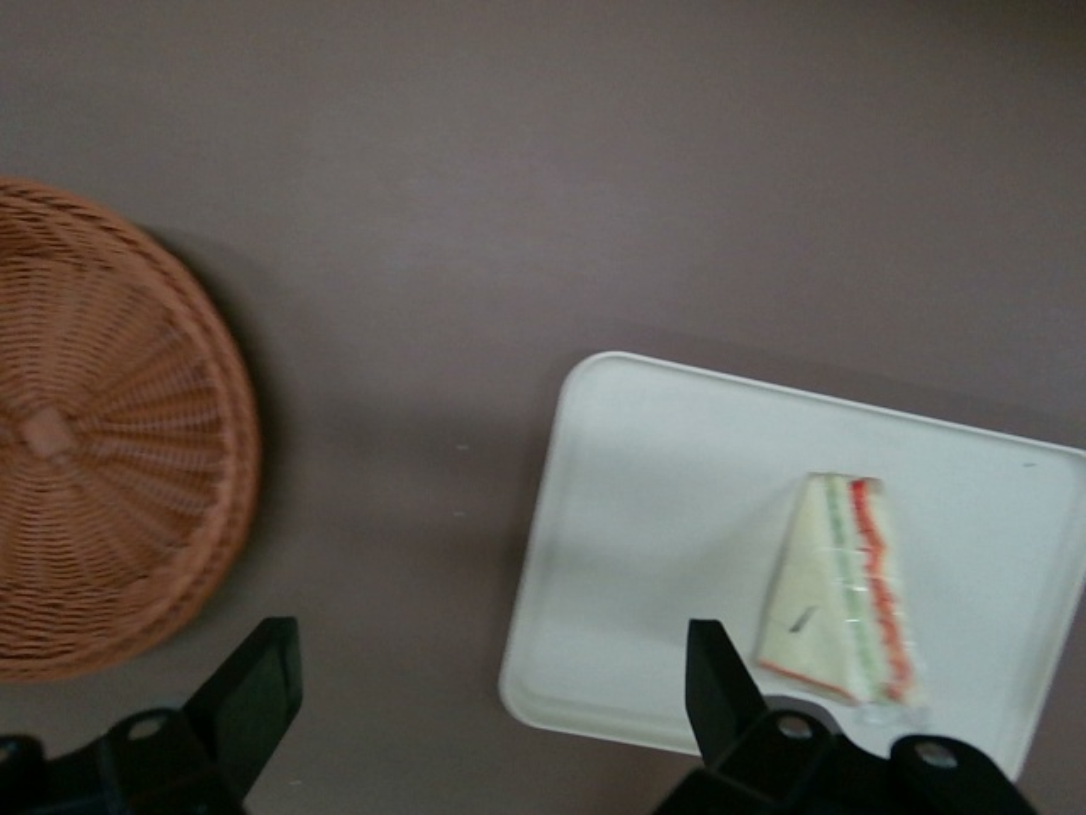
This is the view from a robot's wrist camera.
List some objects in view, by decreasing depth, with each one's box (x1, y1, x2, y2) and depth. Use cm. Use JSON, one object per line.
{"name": "white plastic tray", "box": [501, 353, 1086, 778], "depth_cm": 44.0}
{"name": "brown wicker basket", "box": [0, 178, 260, 681], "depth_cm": 41.6}
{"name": "wrapped triangle sandwich", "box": [757, 474, 925, 708], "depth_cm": 37.7}

